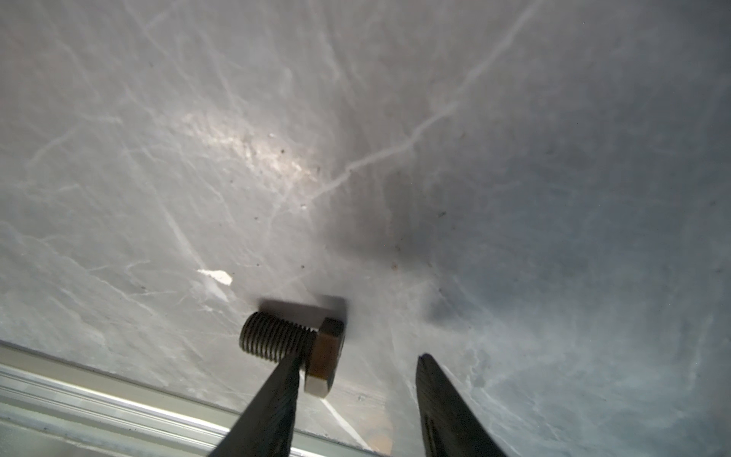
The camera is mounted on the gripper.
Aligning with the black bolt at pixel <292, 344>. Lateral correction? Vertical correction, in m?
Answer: left 0.024, up 0.004
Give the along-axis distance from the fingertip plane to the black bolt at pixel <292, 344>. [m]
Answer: 0.007
